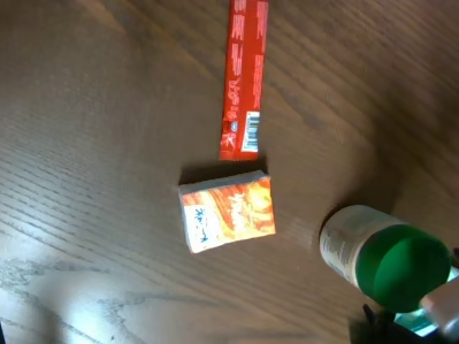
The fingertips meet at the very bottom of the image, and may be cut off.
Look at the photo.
hand lined up w/ the red stick pack near column 243, row 21 to within 40 mm? Yes or no?
=> No
Where does the green lid near column 404, row 262 sit, left or right, with respect to the gripper? Reply in plain English.
=> Right, as far as I can tell.
How far does the hand have to reach forward to get level with the small orange box near column 226, row 203? I need it in millimetres. Reply in plain English.
=> 195 mm more.
